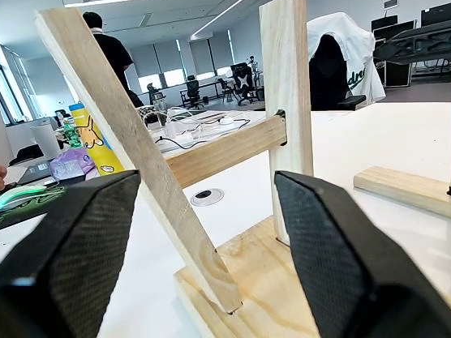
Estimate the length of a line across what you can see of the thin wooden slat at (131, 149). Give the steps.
Real size ≈ 20.5 cm
Endpoints: (51, 9), (225, 311)
Size in the image = sqrt((225 - 51)^2 + (311 - 9)^2) = 349 px
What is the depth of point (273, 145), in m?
0.20
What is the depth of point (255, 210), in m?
0.35
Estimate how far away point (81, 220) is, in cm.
6.2
